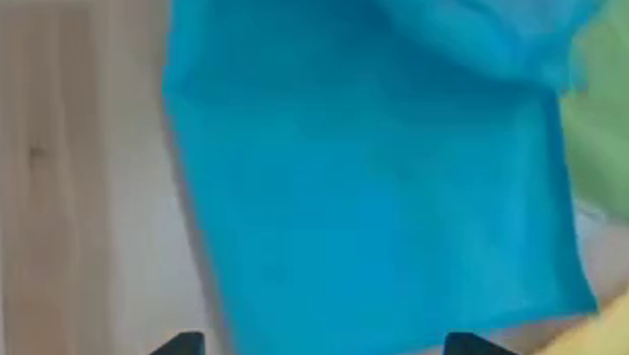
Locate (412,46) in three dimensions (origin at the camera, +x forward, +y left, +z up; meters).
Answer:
(0.314, -0.044, 0.059)

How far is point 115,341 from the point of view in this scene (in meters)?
0.237

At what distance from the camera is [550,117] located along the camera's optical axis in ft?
1.135

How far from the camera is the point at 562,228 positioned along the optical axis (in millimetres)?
339

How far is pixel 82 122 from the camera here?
9.83 inches

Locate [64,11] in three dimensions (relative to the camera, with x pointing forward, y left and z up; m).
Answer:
(0.256, 0.096, 0.063)

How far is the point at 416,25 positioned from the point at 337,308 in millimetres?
132

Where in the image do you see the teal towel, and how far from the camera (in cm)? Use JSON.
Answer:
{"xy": [363, 156], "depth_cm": 29.9}

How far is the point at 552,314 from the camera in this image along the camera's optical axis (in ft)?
1.083

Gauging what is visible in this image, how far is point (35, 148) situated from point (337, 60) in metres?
0.132

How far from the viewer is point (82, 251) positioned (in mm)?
239

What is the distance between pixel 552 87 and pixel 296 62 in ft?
0.454

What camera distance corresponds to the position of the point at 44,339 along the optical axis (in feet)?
0.743

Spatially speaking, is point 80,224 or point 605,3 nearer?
point 80,224

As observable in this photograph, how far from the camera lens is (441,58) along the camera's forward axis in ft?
1.049

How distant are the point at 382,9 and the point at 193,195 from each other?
0.395 ft

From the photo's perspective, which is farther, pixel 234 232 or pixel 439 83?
pixel 439 83

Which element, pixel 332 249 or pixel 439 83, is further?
pixel 439 83
